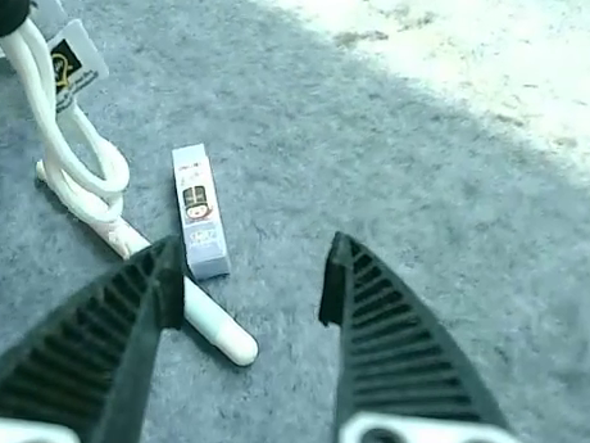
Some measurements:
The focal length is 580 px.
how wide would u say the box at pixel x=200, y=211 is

0.7 inches.

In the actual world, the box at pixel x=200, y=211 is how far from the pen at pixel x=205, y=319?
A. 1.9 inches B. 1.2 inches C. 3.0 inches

A.

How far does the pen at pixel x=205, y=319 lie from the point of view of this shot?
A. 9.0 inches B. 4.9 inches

A.

